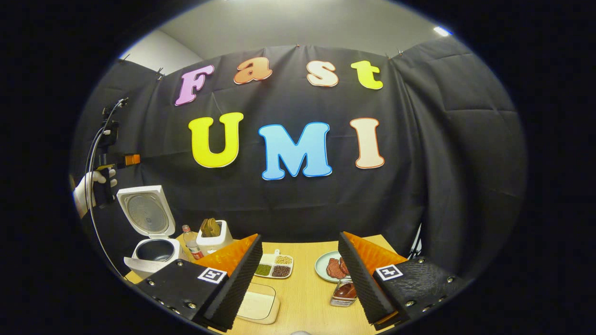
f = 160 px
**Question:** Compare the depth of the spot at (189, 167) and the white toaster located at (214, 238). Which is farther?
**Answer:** The spot at (189, 167)

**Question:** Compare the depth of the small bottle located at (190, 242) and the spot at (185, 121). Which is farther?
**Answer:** The spot at (185, 121)

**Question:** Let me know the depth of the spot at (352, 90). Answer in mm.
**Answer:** About 733 mm

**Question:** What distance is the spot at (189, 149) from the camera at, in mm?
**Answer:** About 688 mm

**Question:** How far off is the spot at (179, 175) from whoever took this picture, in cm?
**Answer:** About 68.8 cm

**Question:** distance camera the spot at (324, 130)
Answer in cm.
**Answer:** About 73.3 cm

